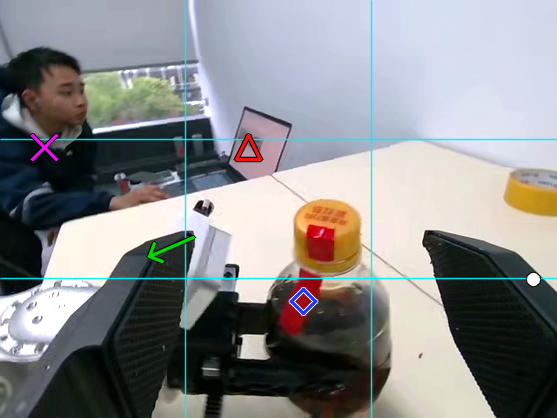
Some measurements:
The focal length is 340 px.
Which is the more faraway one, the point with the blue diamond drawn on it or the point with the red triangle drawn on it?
The point with the red triangle drawn on it.
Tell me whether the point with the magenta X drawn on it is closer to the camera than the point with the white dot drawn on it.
No.
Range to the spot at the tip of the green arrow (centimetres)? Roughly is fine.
8 cm.
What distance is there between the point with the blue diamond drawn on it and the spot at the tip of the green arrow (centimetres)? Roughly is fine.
10 cm.
